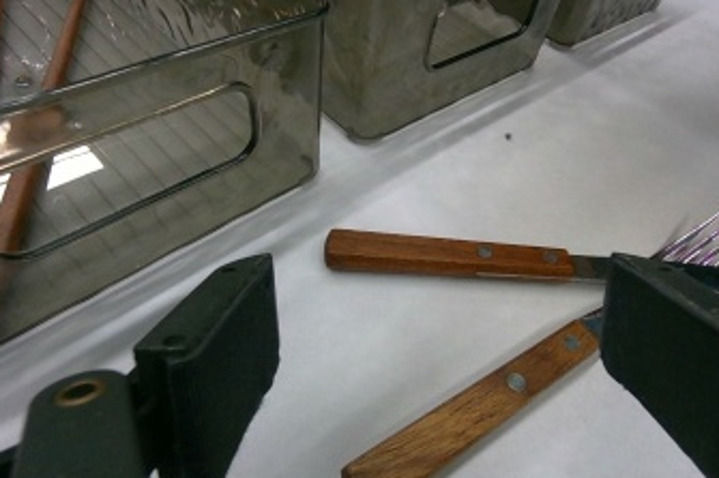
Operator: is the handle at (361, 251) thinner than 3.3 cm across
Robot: yes
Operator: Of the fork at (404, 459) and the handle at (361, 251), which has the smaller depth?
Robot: The fork.
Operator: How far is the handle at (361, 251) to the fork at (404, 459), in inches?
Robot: approx 3.0 in
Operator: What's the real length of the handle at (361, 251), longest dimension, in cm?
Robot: It comes to about 9.9 cm.
